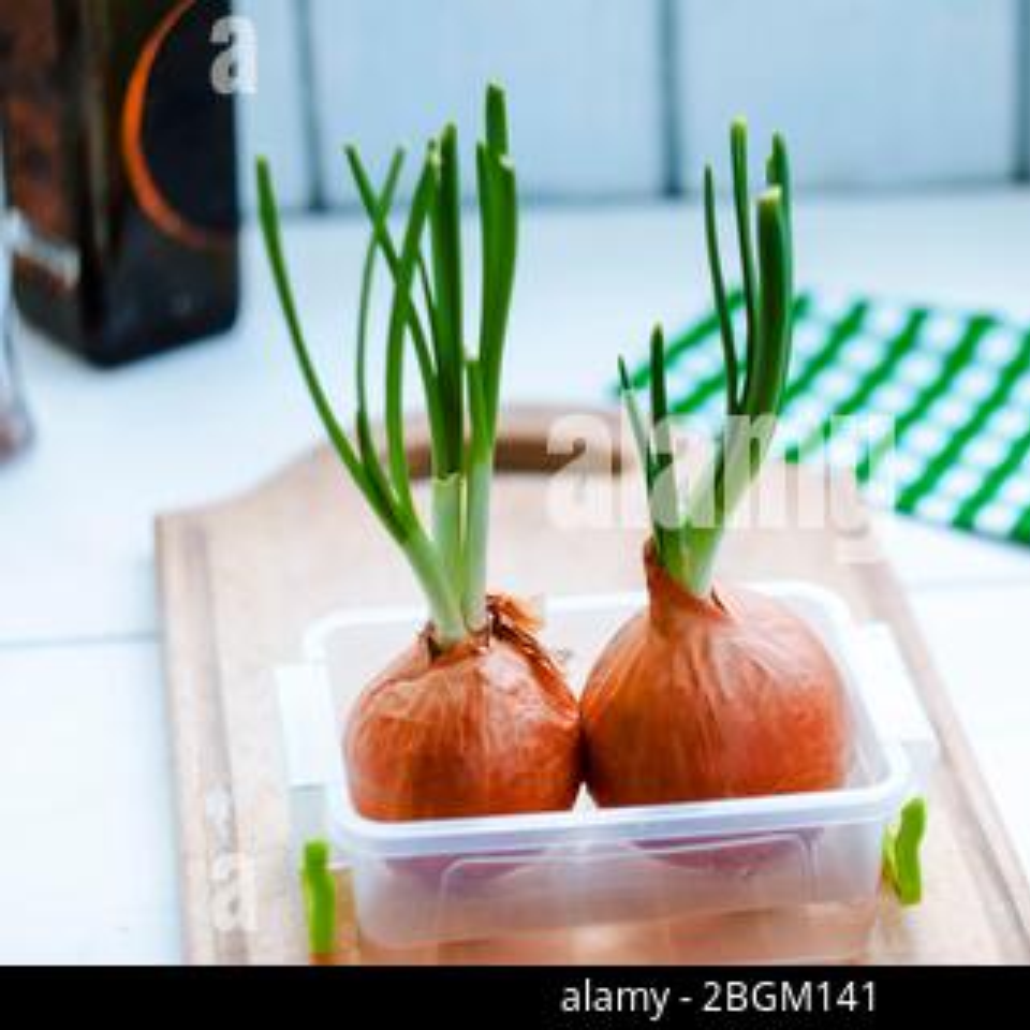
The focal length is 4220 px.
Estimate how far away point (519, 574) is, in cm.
133.3
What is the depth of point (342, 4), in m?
1.582
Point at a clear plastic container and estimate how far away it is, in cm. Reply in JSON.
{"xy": [616, 848], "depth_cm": 109.0}
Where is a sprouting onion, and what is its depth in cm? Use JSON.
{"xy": [477, 635], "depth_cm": 109.6}
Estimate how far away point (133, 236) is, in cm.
144.6
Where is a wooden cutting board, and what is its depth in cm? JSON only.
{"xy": [352, 564], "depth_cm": 133.8}
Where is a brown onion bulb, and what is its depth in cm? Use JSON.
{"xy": [712, 703], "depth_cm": 108.2}
